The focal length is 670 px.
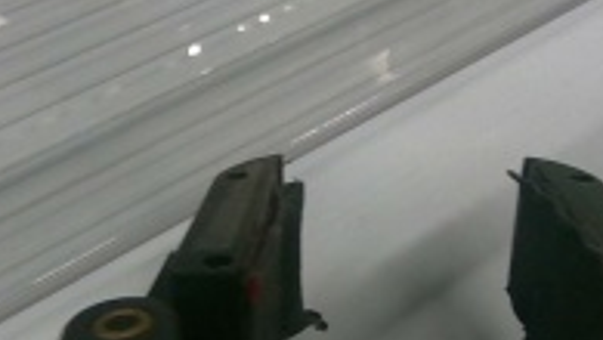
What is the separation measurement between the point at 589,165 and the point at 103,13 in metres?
0.114

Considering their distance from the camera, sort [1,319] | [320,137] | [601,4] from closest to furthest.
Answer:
[1,319] → [320,137] → [601,4]

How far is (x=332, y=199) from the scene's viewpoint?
5.06 inches

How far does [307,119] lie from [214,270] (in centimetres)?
7.6

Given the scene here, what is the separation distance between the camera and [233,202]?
84mm

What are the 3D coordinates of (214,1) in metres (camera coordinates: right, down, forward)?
(-0.021, -0.041, 0.165)

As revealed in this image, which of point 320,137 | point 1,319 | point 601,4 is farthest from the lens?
point 601,4

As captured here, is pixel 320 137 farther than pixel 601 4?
No

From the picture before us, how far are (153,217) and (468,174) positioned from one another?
0.062m

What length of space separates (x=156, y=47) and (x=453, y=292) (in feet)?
0.283

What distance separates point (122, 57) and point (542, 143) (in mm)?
94

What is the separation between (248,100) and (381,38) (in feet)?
0.116

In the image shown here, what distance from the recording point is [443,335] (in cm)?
11.3

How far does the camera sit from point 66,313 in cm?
11.6

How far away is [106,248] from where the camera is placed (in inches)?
4.80

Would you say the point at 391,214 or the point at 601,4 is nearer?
the point at 391,214

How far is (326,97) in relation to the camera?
0.480 ft

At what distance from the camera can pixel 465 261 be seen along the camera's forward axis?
0.121 meters

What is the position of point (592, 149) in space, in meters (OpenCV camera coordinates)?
(0.060, -0.004, 0.136)

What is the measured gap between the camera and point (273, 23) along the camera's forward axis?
0.161 meters

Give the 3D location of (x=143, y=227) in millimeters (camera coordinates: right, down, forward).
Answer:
(-29, 11, 125)

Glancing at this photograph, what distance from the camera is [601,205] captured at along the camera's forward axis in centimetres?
8.0
